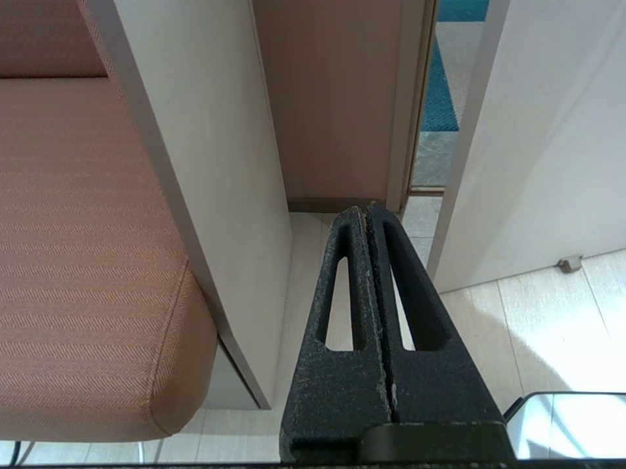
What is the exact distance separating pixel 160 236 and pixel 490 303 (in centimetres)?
67.0

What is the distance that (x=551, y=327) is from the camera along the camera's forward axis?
0.824 metres

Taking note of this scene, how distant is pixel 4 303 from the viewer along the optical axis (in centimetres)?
46.4

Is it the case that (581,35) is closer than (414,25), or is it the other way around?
(581,35)

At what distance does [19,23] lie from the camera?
0.709m

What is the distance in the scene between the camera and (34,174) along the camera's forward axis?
59.6cm

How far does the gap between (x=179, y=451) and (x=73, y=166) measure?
0.509 meters

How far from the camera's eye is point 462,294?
2.903 ft

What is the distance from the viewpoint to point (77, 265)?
0.490 m

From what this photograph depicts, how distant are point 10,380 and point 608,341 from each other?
0.951m

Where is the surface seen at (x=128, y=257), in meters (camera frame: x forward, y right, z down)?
(0.491, -0.211, 0.027)

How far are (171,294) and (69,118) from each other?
0.407 meters

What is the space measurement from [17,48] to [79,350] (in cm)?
60.1

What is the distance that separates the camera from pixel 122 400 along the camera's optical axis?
408 millimetres

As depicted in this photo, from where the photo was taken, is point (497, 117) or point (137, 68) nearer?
point (137, 68)

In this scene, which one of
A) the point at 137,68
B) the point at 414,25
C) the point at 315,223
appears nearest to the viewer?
the point at 137,68

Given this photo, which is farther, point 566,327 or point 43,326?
point 566,327

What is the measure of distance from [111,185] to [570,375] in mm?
838

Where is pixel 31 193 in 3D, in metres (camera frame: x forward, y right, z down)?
(0.573, -0.373, -0.054)

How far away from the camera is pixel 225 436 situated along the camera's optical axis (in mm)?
753

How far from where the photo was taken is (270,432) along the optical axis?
2.470 ft

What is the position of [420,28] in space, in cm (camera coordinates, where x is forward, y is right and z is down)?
(73.9, 18.8, -36.1)

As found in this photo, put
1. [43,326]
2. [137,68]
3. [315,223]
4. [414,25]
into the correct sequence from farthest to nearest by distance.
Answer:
[315,223]
[414,25]
[43,326]
[137,68]
